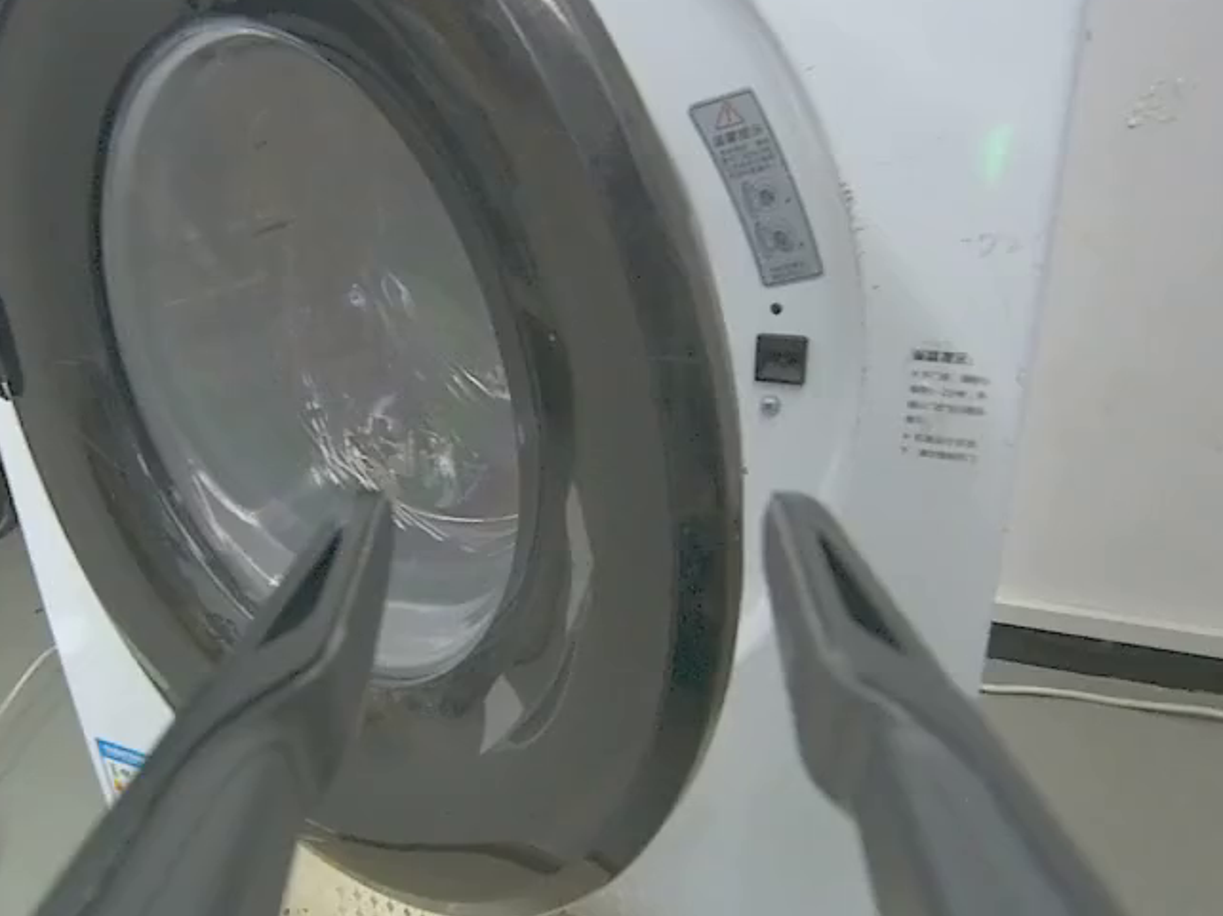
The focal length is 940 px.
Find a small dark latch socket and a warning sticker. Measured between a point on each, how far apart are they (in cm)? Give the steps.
Small dark latch socket: at (780, 355), depth ≈ 40.7 cm
Warning sticker: at (757, 187), depth ≈ 38.4 cm
Difference in the image plane ≈ 6.8 cm
Depth difference = 40.7 - 38.4 = 2.3 cm
Straight-line distance = sqrt(difference in the image plane^2 + depth difference^2) = sqrt(6.8^2 + 2.3^2) = 7.2 cm
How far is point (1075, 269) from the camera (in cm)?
81.3
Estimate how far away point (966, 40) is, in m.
0.32
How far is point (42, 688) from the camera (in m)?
1.03
